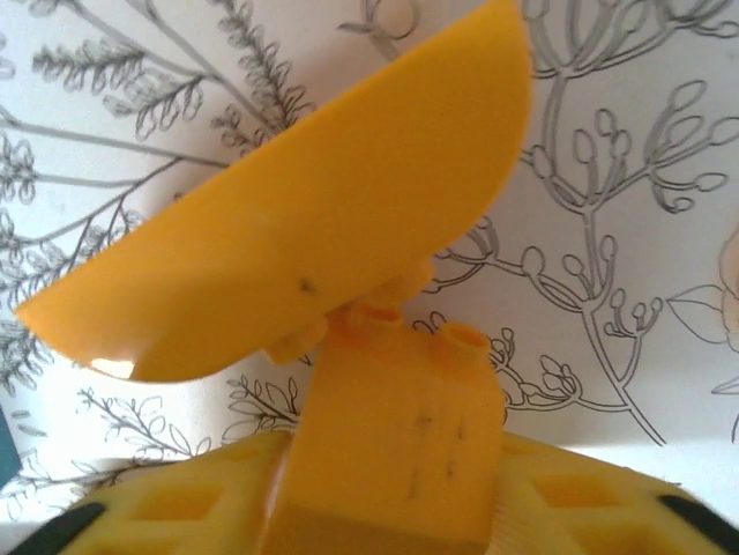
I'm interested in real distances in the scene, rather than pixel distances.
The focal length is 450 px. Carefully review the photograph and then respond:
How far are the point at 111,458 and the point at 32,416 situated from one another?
1.8cm

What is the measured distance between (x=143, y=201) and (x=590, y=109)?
77mm

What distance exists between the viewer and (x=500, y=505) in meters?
0.068

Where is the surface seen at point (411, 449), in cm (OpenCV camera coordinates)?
(0.6, 2.6, 6.8)

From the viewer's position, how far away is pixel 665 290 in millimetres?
85

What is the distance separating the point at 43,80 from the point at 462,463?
9.0cm

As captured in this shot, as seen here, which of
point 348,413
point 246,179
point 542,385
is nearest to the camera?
point 246,179

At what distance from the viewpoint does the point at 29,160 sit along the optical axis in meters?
0.076

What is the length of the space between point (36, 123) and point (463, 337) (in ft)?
0.270

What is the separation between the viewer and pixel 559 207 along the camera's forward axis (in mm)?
79

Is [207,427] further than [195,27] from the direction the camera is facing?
Yes

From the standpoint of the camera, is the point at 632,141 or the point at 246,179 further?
the point at 632,141

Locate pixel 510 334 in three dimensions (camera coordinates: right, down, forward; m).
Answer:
(0.027, 0.011, 0.088)

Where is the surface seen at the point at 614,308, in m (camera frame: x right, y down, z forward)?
(0.046, 0.006, 0.086)

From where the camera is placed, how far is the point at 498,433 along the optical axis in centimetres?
7.4

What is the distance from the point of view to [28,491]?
102mm

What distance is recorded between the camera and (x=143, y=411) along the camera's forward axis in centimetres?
9.4

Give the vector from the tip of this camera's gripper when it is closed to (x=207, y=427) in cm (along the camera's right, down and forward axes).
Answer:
(-3.6, -0.4, 0.2)

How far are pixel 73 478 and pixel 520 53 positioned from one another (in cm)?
12.0

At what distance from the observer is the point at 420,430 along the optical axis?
70 mm

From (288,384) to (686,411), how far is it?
0.084 metres

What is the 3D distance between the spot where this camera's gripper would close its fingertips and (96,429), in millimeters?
61

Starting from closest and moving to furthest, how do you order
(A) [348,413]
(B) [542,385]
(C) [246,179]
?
1. (C) [246,179]
2. (A) [348,413]
3. (B) [542,385]

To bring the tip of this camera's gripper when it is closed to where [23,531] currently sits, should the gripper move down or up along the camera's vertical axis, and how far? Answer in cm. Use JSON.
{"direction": "down", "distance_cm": 2.4}

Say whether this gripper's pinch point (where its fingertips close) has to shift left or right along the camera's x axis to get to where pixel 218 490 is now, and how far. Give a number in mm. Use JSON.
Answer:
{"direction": "left", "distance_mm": 25}

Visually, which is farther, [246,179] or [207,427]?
[207,427]

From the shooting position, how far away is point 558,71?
7.1cm
